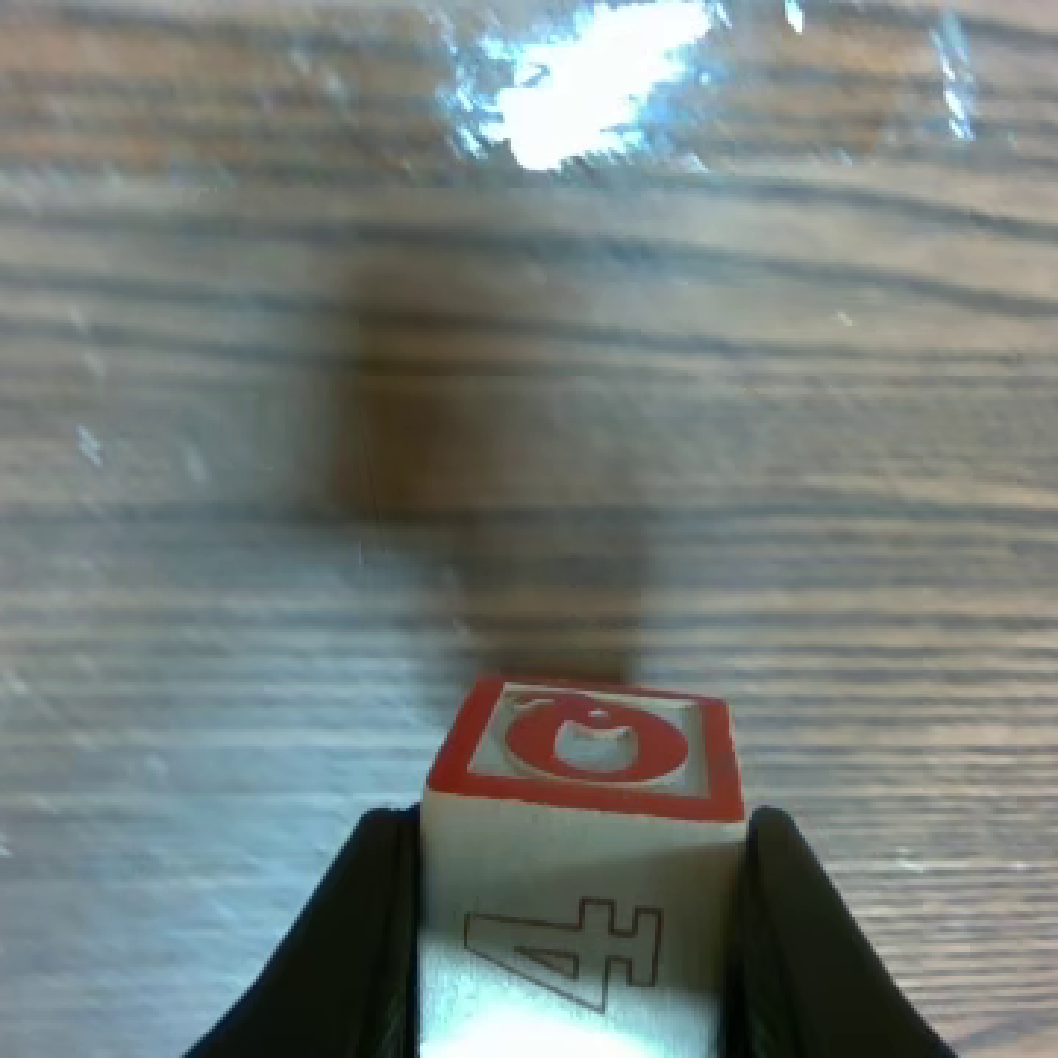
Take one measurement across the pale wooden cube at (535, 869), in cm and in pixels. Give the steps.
True size: about 2.7 cm
Edge pixels: (423, 867), (731, 874)
Size in the image = sqrt((731 - 423)^2 + (874 - 867)^2) = 308 px
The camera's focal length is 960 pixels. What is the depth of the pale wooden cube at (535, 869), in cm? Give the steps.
Depth = focal length * true size / size in the image = 960 * 2.7 / 308 = 8.4 cm
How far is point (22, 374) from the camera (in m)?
0.114
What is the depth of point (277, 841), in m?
0.135
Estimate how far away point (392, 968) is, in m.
0.078
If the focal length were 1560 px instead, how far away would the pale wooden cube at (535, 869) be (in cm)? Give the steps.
Depth = focal length * true size / size in the image = 1560 * 2.7 / 308 = 13.7 cm
